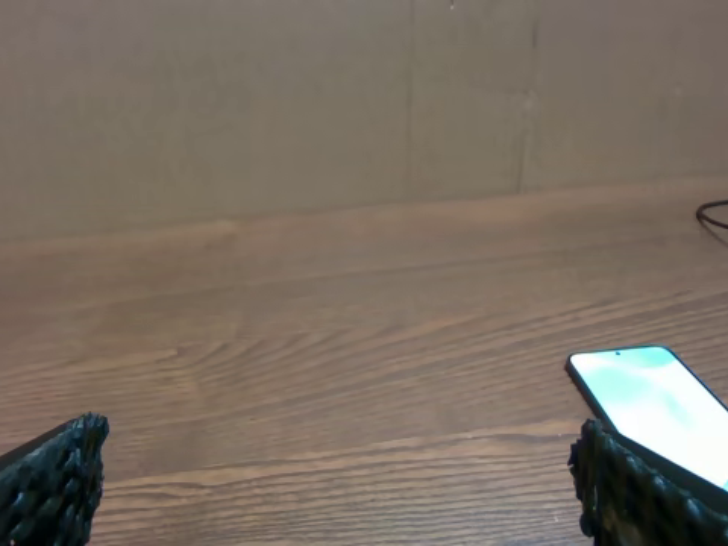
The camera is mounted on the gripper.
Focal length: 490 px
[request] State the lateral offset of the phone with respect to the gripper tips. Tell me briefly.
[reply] Probably 19.2cm right.
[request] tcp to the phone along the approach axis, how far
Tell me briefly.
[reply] Roughly 17.5cm ahead of the tips.
